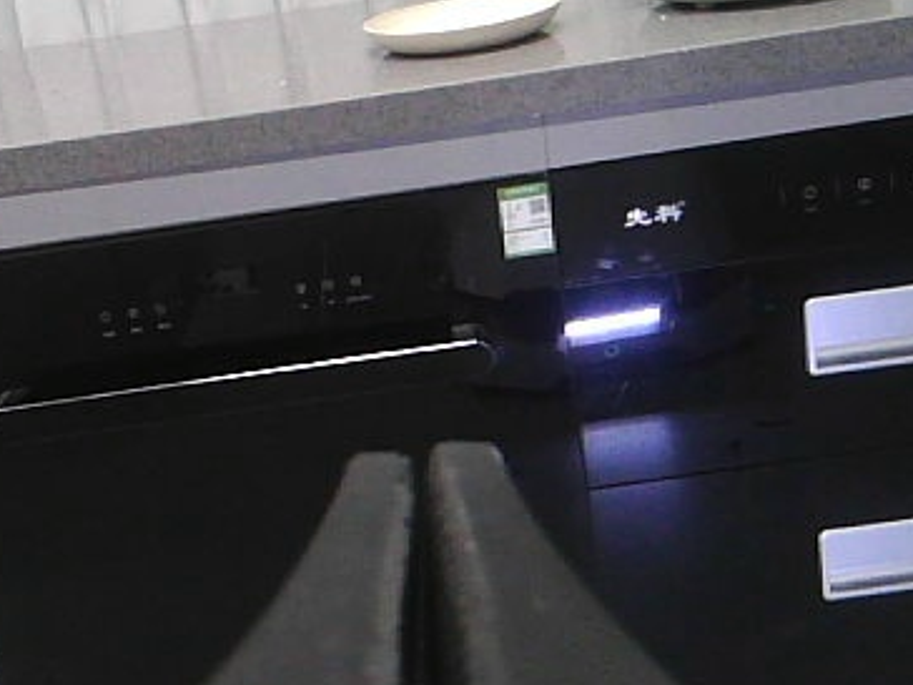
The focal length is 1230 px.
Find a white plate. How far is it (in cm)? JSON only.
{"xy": [470, 33], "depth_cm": 112.7}
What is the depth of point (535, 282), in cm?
109.4
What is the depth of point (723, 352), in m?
1.117
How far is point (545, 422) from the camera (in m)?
1.134
